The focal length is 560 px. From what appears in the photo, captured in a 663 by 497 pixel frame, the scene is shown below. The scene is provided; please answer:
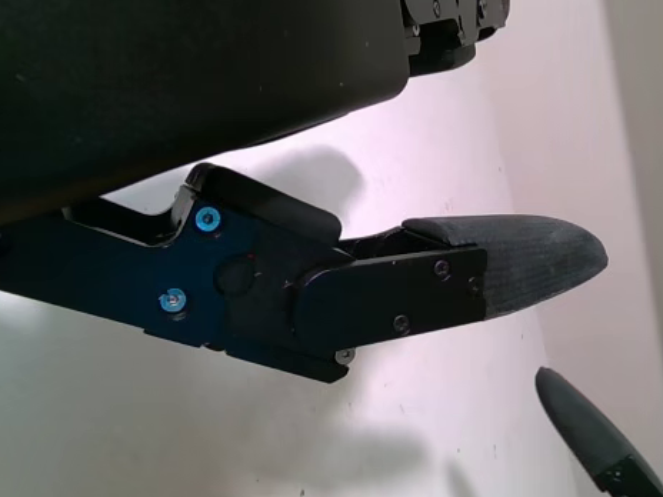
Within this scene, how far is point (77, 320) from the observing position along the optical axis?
0.18m

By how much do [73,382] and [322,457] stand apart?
13.0 centimetres

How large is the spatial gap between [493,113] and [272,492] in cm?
37.2

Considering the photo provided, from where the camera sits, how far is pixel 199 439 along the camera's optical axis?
20.9 cm

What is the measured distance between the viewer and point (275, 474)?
239mm

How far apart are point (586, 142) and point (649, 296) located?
148 mm

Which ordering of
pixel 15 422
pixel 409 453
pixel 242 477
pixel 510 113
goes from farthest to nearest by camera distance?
pixel 510 113
pixel 409 453
pixel 242 477
pixel 15 422

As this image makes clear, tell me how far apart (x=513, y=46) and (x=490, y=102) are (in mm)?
51

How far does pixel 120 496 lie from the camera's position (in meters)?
0.18

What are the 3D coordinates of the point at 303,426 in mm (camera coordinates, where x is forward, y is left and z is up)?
(257, 12, -79)

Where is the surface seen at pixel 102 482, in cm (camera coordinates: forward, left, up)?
(17.8, 7.0, -7.1)

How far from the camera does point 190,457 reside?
0.674 ft

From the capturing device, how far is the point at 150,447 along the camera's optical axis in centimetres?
19.3

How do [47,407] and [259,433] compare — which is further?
[259,433]

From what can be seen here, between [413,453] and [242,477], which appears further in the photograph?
[413,453]

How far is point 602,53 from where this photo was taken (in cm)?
42.0

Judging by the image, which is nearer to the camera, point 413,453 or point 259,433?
point 259,433

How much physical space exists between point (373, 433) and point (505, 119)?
1.011 feet

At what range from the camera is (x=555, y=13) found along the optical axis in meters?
0.43

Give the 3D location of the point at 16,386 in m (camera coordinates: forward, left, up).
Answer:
(0.161, 0.087, -0.038)

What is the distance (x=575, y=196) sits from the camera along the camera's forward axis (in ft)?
1.56

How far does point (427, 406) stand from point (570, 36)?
30.7 centimetres

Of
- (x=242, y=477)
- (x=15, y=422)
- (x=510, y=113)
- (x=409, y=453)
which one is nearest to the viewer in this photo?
(x=15, y=422)
